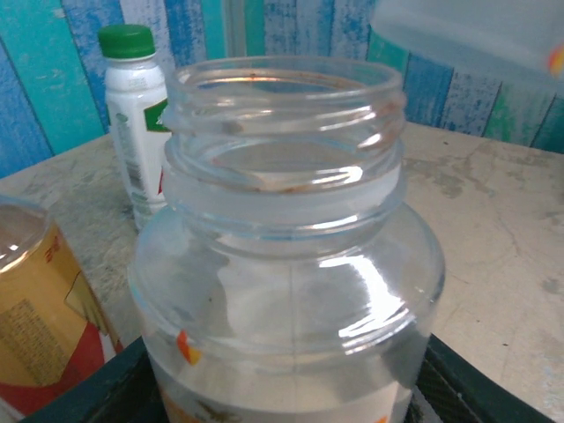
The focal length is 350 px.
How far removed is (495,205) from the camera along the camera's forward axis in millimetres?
428

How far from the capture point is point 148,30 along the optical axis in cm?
26.7

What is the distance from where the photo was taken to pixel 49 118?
512 mm

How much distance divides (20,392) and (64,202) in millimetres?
296

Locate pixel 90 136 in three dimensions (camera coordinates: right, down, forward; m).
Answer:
(-0.326, -0.128, 0.575)

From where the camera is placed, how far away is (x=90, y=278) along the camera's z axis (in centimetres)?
32.5

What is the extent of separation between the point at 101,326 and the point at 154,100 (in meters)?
0.176

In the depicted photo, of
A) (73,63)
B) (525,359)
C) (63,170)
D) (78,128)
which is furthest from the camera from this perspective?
(78,128)

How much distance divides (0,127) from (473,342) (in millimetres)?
611

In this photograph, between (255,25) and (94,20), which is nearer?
(94,20)

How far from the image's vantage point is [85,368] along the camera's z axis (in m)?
0.202

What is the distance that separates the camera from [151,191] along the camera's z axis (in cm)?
31.7

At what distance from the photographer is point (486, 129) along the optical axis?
63.6cm

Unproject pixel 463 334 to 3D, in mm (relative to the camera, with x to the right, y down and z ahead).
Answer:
(148, 101, 281)

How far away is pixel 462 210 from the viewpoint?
0.419 meters

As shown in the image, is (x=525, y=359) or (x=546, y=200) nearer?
(x=525, y=359)

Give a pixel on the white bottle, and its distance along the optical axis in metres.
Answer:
(133,132), 0.284 metres

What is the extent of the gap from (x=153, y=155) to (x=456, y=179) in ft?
1.304
